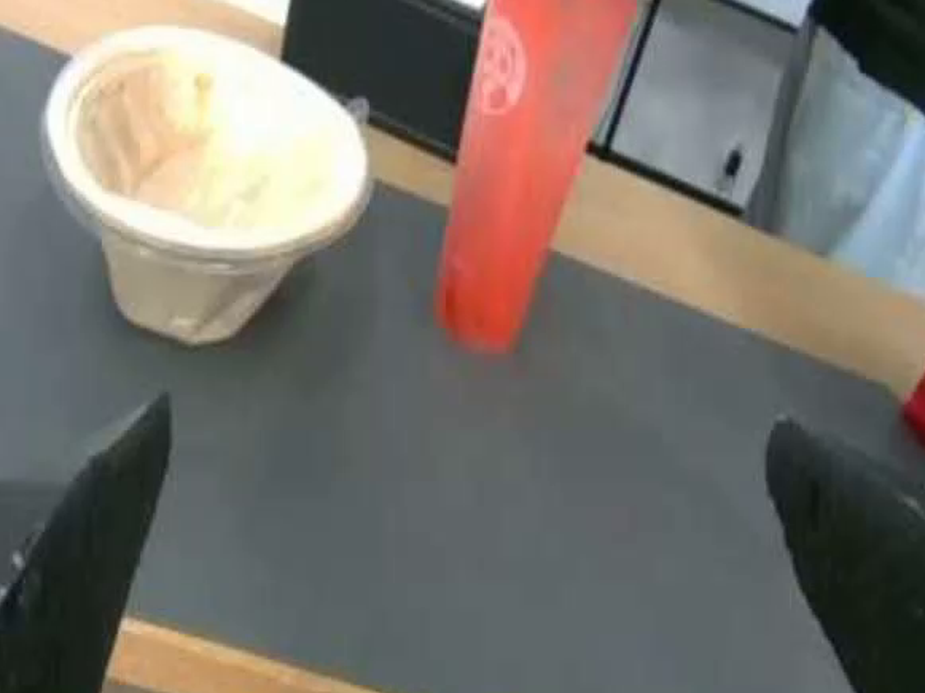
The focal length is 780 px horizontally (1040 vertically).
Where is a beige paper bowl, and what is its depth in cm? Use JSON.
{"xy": [209, 166], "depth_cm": 45.7}
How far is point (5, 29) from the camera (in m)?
0.568
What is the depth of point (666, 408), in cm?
50.3
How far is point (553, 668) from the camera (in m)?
0.319
